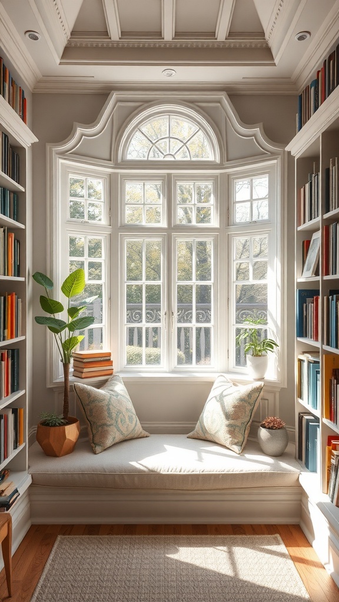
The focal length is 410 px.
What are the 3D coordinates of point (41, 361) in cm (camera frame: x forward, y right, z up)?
(346, -107, -51)

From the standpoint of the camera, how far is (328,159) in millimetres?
2529

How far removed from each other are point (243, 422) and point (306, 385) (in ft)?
1.86

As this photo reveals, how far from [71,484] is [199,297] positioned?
1.84 meters

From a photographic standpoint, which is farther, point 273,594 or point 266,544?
point 266,544

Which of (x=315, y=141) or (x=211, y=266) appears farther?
(x=211, y=266)

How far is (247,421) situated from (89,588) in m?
1.49

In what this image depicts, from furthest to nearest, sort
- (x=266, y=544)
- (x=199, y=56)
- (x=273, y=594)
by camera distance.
(x=199, y=56)
(x=266, y=544)
(x=273, y=594)

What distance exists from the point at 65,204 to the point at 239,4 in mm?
1995

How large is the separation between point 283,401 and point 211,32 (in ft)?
9.70

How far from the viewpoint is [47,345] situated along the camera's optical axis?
11.3 feet

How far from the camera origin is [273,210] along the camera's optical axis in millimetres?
3514

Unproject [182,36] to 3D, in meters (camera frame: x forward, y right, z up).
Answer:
(3.12, 0.10, 2.00)

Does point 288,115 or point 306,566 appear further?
point 288,115

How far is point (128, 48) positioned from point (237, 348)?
2599 millimetres

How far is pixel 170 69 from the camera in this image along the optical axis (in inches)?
128

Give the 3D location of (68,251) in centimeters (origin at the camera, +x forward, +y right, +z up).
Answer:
(360, -88, 43)

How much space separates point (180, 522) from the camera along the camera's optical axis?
9.35 ft

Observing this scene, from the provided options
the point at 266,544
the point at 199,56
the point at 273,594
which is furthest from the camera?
the point at 199,56

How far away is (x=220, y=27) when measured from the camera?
305 centimetres

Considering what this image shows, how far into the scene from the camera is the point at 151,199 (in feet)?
12.4

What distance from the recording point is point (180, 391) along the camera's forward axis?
3.62 meters

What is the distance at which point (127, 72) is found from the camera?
10.9 ft
